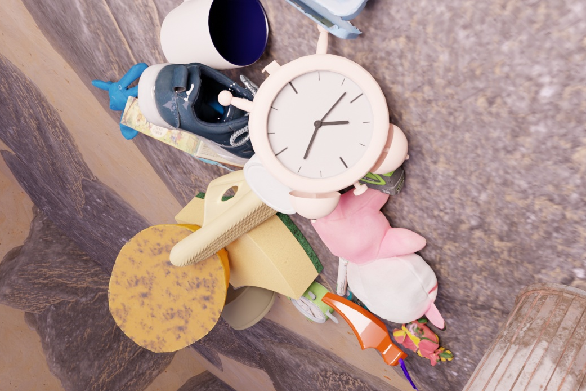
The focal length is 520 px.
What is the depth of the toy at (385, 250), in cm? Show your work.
Edges: (361, 194), (442, 328)
Actual size ~ 20.2 cm
Size in pixels = sqrt((442 - 361)**2 + (328 - 194)**2) = 157 px
Distance from the camera = focal length * actual size / size in pixels = 520 * 20.2 / 157 = 66.9 cm
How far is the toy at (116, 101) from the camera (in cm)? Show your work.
Edges: (132, 66), (132, 139)
Actual size ~ 12.0 cm
Size in pixels = 139 - 66 = 73 px
Distance from the camera = focal length * actual size / size in pixels = 520 * 12.0 / 73 = 85.5 cm
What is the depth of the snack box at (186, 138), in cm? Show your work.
Edges: (123, 112), (243, 165)
Actual size ~ 18.2 cm
Size in pixels = sqrt((243 - 123)**2 + (165 - 112)**2) = 131 px
Distance from the camera = focal length * actual size / size in pixels = 520 * 18.2 / 131 = 72.2 cm
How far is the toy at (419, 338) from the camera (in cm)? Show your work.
Edges: (405, 323), (436, 364)
Actual size ~ 7.7 cm
Size in pixels = sqrt((436 - 405)**2 + (364 - 323)**2) = 51 px
Distance from the camera = focal length * actual size / size in pixels = 520 * 7.7 / 51 = 78.5 cm
